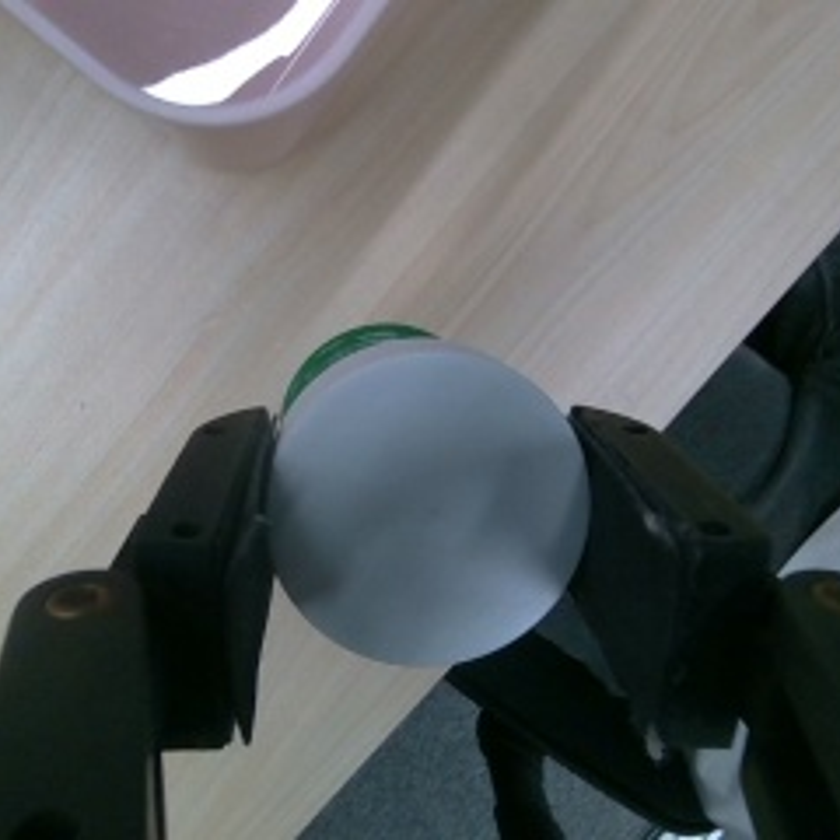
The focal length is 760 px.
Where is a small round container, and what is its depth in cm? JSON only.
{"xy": [432, 481], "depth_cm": 9.1}
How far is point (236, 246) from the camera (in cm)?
24.0
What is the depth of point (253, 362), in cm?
24.9
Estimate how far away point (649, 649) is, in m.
0.078
